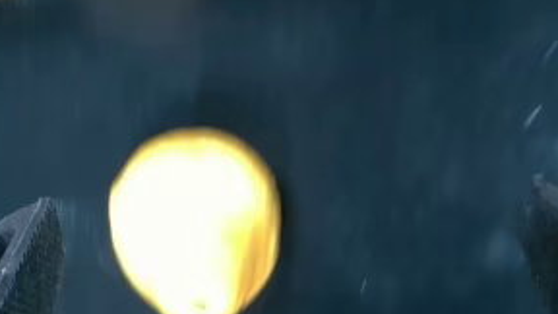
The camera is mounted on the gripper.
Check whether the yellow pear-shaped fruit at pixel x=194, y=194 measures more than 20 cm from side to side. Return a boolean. False
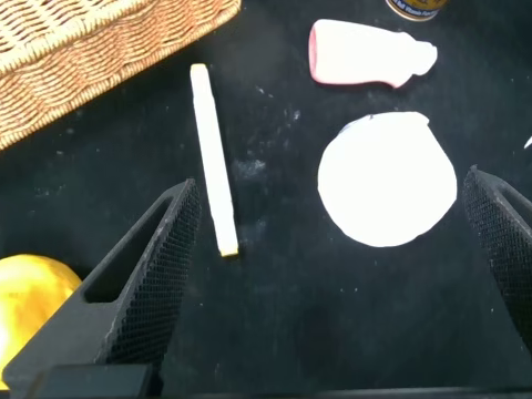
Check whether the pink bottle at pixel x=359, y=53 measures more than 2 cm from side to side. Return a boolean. True
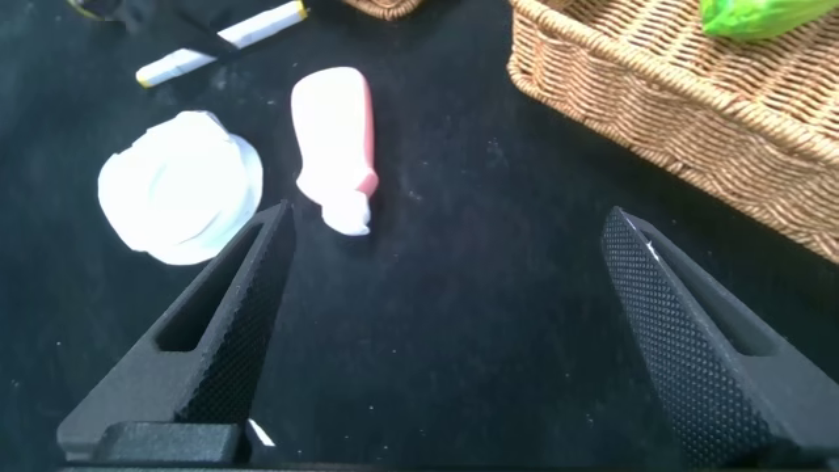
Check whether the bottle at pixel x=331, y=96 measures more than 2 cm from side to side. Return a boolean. True
